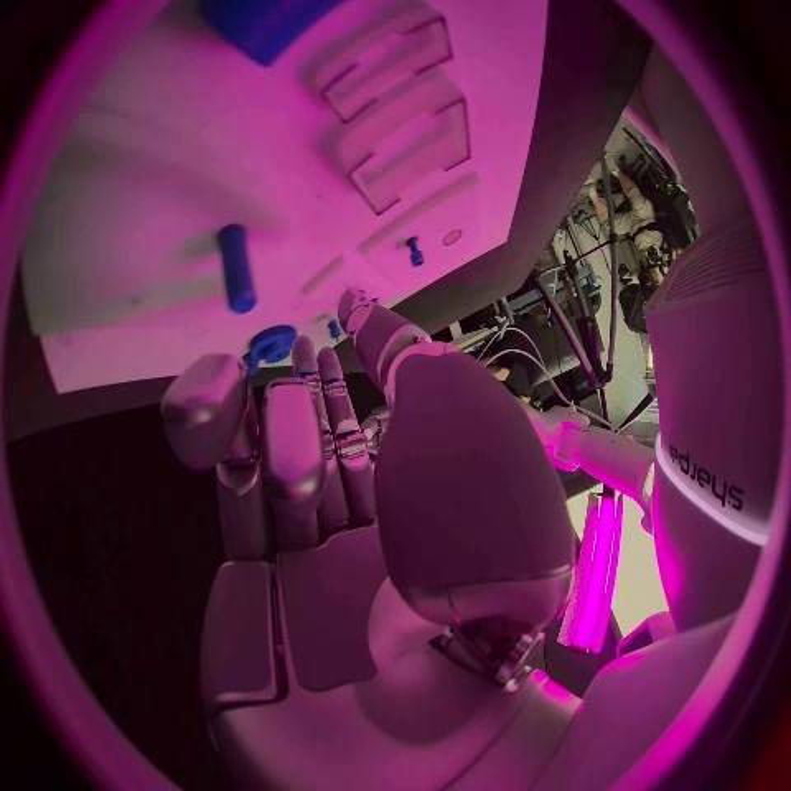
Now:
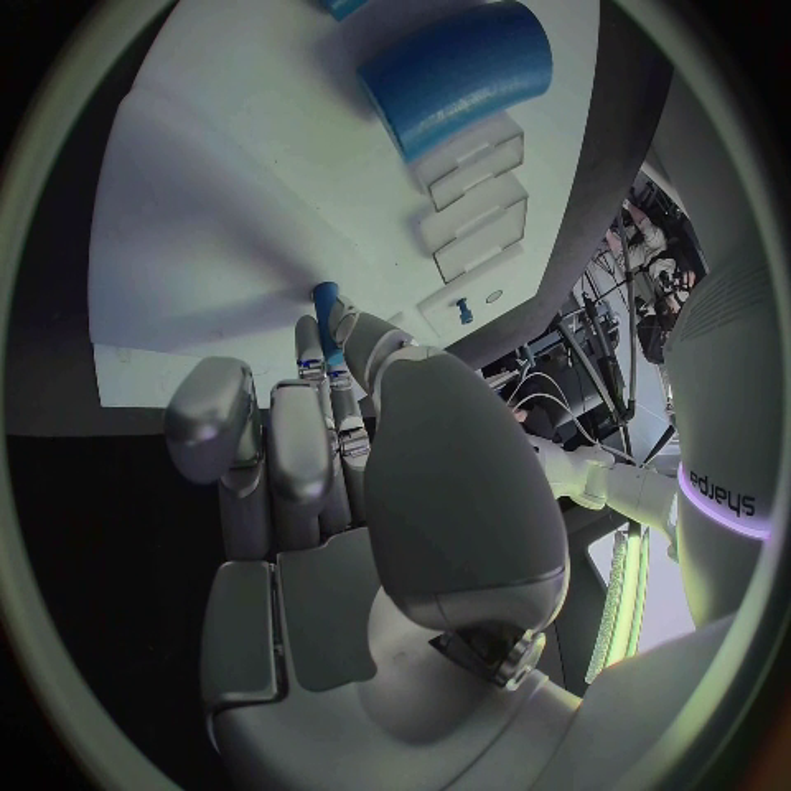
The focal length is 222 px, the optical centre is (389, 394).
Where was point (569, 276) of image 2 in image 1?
[545, 224]
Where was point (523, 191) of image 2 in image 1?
[458, 93]
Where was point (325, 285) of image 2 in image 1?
[228, 229]
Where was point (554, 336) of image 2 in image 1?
[533, 295]
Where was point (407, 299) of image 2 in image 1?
[345, 240]
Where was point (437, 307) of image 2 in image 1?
[382, 247]
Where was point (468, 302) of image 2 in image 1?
[420, 242]
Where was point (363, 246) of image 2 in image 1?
[269, 180]
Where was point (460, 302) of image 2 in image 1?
[410, 242]
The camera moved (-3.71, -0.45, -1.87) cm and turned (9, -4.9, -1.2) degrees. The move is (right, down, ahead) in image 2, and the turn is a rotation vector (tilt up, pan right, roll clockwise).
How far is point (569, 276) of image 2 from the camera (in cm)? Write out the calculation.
In image 1: (545, 224)
Lens distortion: too large to triangulate
Depth ≈ 28.0 cm
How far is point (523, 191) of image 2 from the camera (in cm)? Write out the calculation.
In image 1: (458, 93)
Lens distortion: too large to triangulate
Depth ≈ 9.3 cm
